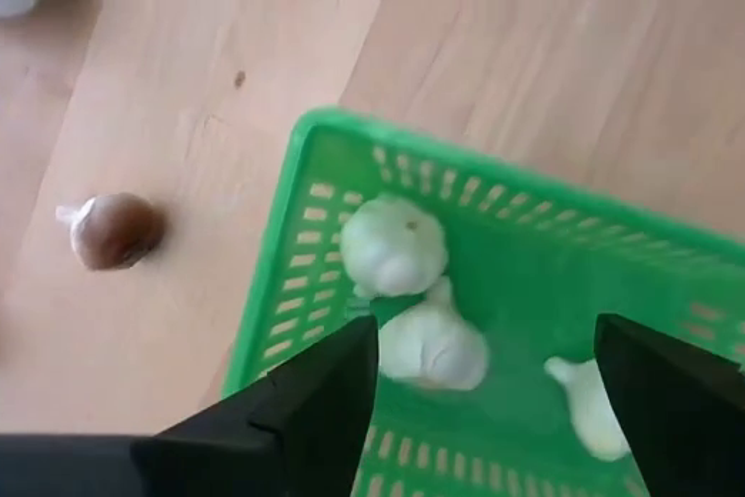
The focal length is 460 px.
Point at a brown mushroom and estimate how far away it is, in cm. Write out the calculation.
Pixel: (113, 230)
Opposite edges: (105, 196), (125, 268)
Size in the image = √((125 − 105)² + (268 − 196)²) = 75 px
Actual size ≈ 2.6 cm
Depth = focal length × actual size / size in the image = 460 × 2.6 / 75 = 15.9 cm
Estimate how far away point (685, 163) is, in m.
0.174
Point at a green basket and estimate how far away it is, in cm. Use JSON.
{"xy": [324, 157], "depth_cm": 12.4}
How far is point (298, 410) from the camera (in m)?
0.065
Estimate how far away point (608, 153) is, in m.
0.174
